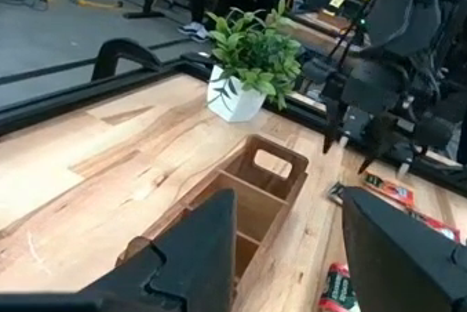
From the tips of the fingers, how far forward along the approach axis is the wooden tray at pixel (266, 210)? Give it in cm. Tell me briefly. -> Close to 25.8 centimetres.
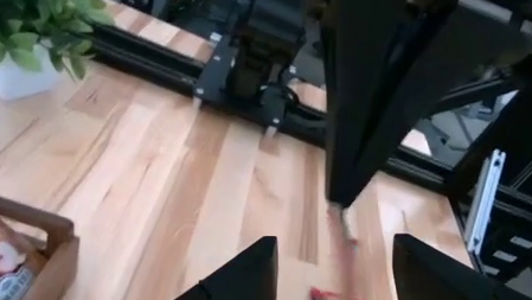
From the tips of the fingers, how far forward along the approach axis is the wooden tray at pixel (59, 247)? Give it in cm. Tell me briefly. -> Close to 12.8 centimetres.
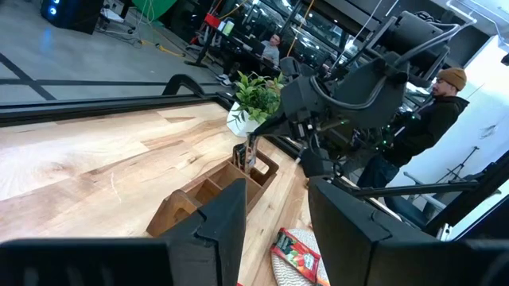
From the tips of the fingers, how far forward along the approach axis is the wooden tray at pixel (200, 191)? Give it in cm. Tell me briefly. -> Close to 20.2 centimetres.
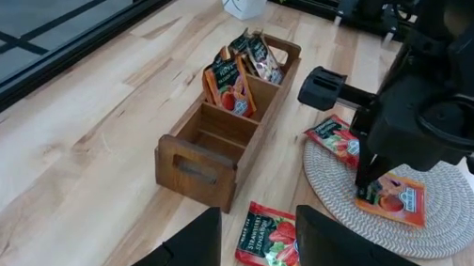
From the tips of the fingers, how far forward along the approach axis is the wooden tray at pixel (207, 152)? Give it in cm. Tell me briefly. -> Close to 14.4 centimetres.
